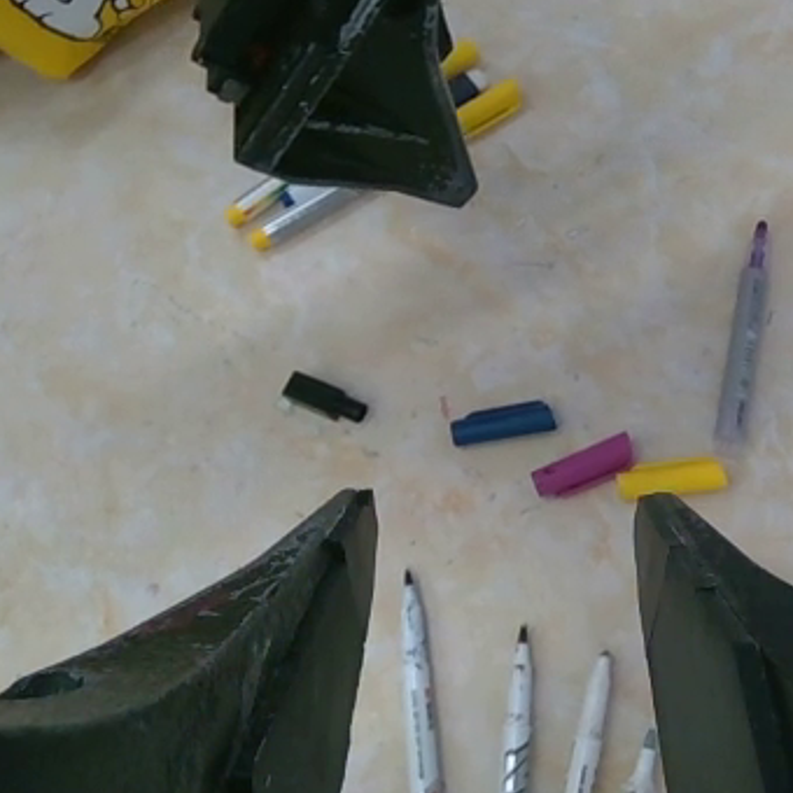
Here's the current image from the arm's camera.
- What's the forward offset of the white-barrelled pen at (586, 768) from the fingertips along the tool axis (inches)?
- 0.9 in
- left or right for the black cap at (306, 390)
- left
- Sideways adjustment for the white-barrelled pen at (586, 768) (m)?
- 0.023 m to the right
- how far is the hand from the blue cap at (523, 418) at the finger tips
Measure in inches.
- 8.5 in
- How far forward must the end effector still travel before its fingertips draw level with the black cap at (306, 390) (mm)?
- 160 mm
